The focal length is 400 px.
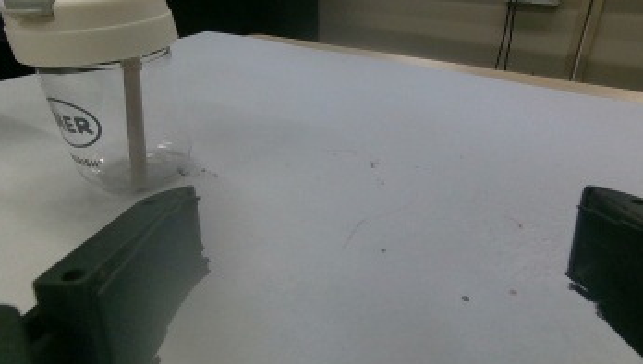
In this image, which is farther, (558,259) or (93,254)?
(558,259)

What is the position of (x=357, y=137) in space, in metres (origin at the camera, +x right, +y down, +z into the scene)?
(0.029, -0.035, 0.313)

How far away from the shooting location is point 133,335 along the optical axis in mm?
70

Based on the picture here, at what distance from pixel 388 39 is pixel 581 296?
62.43 inches

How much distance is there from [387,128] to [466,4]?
1.294m

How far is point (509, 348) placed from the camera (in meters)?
0.152

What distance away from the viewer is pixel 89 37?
204mm

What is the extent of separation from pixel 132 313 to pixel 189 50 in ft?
1.838

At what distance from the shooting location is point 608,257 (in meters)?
0.071

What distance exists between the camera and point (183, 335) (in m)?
0.170

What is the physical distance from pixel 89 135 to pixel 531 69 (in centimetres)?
148.3

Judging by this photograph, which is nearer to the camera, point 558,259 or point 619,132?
point 558,259

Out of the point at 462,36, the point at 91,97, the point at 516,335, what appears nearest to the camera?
the point at 516,335

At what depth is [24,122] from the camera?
1.238ft

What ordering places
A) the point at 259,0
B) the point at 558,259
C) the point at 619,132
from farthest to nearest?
1. the point at 259,0
2. the point at 619,132
3. the point at 558,259

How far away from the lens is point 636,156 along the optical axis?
265mm

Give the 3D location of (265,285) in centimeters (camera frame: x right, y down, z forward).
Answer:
(-2.6, 4.8, 19.0)

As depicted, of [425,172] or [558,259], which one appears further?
[425,172]

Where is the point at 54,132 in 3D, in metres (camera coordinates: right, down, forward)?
(-0.226, -0.043, 0.355)

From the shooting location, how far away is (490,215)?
0.222 m

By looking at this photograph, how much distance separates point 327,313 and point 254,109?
0.796 feet

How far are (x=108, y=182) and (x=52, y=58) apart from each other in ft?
0.259

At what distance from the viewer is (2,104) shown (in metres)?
0.421
